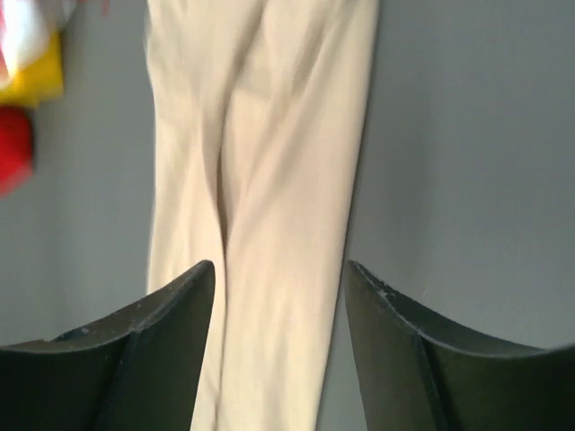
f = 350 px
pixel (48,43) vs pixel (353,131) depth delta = 0.156 m
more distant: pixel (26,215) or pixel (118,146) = pixel (26,215)
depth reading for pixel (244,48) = 0.323 m
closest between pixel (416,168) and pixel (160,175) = pixel (416,168)
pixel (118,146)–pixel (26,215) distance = 0.240 m
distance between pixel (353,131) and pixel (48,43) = 0.414 m
